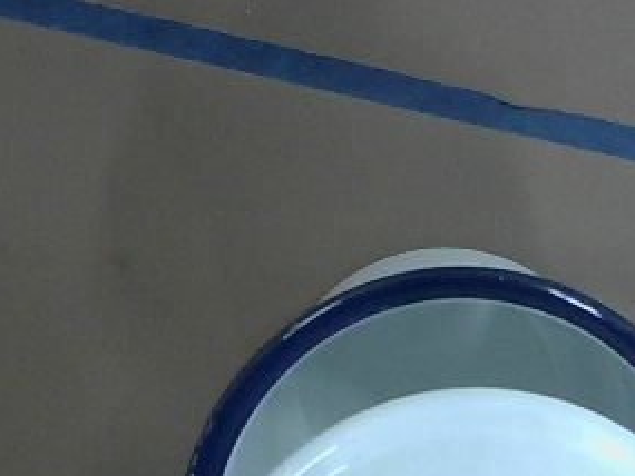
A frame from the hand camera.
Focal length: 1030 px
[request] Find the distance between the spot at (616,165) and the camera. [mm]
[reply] Depth: 292 millimeters.
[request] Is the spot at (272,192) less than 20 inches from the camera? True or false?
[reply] true
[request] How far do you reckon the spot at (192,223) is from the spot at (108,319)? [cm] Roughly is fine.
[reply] That's roughly 4 centimeters.
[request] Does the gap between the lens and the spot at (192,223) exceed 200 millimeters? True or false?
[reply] true
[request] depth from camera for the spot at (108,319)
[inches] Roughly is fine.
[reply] 12 inches, roughly.
